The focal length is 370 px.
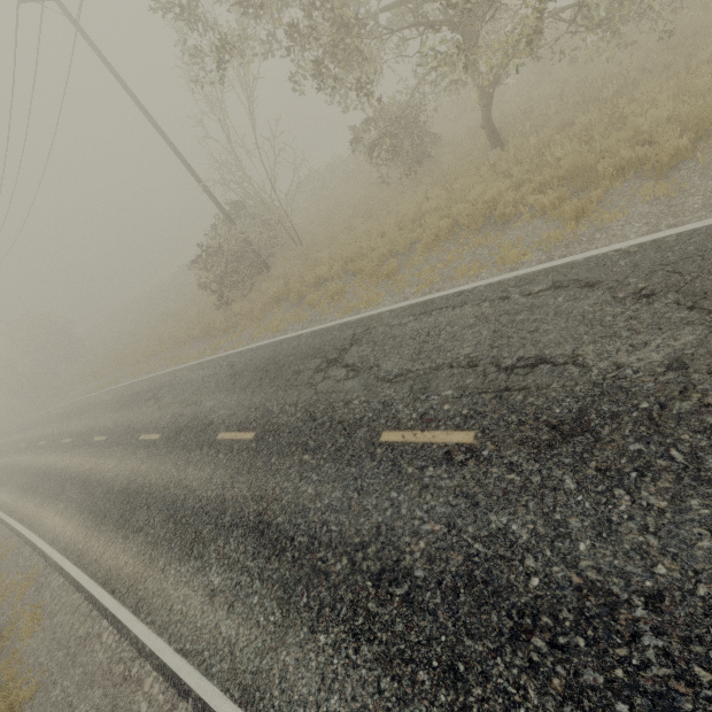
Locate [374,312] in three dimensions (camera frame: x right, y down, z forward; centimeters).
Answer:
(46, -105, 898)

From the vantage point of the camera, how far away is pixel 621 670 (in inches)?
106

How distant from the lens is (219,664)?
4.73 m

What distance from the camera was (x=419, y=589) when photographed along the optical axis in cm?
389

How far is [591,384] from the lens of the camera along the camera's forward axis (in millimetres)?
4340

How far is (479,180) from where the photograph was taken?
10.6 metres

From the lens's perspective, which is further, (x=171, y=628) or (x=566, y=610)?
(x=171, y=628)

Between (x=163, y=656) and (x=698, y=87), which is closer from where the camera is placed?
(x=163, y=656)

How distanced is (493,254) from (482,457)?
518cm

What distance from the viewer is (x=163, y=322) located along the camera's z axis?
26797mm

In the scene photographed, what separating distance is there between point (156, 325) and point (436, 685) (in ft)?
93.4

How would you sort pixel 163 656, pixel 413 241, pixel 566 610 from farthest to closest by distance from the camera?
pixel 413 241
pixel 163 656
pixel 566 610

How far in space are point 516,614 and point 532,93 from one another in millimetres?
15996

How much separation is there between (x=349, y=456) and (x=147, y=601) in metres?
4.46

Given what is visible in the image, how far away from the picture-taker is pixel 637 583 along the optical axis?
2951 millimetres

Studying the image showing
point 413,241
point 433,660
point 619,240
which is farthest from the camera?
point 413,241

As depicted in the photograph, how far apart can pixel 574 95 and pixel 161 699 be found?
676 inches

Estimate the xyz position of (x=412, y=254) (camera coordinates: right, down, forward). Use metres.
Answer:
(1.62, -2.90, 10.48)

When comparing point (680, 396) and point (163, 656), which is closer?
point (680, 396)

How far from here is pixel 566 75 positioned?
42.2 ft

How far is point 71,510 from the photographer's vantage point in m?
11.3

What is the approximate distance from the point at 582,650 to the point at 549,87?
1627 cm

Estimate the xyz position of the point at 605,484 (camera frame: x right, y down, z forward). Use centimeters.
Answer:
(241, 124, 355)
